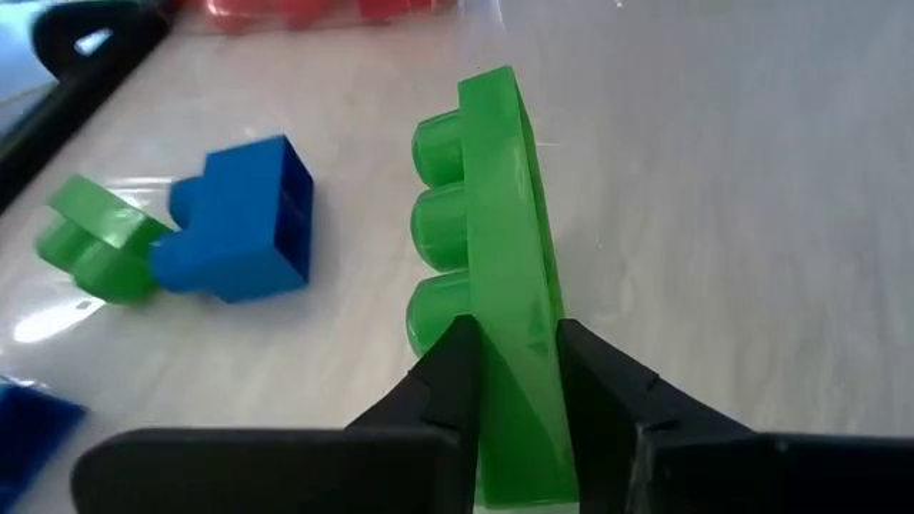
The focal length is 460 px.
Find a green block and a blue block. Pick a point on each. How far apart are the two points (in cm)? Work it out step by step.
Green block: at (96, 240), depth ≈ 19.4 cm
Blue block: at (236, 256), depth ≈ 17.5 cm
Gap in the image plane ≈ 7.0 cm
Depth gap = 19.4 - 17.5 = 1.9 cm
Total distance = √(gap in the image plane² + depth gap²) = √(7.0² + 1.9²) = 7.3 cm
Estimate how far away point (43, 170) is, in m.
0.282
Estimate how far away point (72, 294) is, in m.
0.221
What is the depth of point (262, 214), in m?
0.182
